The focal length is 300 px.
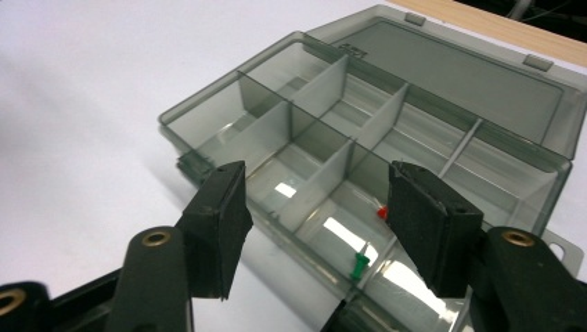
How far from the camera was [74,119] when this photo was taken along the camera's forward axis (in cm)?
23.6

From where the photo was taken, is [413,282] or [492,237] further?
[413,282]

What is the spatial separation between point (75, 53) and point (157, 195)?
0.200 metres

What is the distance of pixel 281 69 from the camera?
0.241 m

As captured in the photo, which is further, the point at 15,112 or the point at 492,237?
the point at 15,112

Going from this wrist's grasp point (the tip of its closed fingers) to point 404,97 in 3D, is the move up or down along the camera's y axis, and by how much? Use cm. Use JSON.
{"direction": "up", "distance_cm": 5.2}

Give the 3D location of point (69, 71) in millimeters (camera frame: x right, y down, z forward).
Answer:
(-204, -86, 273)

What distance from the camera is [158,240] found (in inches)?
2.56

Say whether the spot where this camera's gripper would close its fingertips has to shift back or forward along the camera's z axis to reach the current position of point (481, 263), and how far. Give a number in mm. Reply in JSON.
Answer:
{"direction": "back", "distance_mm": 48}

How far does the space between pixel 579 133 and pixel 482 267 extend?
0.232 metres

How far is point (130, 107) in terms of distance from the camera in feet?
0.801

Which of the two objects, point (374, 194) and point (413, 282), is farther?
point (374, 194)

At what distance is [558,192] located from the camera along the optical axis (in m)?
0.147

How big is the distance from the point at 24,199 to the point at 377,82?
0.248 m

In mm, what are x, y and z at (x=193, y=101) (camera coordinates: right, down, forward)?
(-63, -40, 190)

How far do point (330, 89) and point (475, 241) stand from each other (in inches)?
6.68

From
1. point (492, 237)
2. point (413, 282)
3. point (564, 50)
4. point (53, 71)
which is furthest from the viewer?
point (564, 50)

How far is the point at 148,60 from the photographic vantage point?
0.281m

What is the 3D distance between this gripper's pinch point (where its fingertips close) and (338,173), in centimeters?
7.2

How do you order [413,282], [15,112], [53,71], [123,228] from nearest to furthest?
[413,282], [123,228], [15,112], [53,71]

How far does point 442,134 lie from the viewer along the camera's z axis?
0.207 meters

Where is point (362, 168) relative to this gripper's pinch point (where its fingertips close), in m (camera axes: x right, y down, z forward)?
(0.032, -0.005, 0.065)

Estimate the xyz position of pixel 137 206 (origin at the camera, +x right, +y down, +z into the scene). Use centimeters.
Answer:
(-9.9, 2.6, 19.1)

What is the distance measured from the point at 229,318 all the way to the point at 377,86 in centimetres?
17.4

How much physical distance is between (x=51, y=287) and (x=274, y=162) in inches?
5.68

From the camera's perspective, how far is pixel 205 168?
161 mm

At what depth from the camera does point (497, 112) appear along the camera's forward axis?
23.2 centimetres
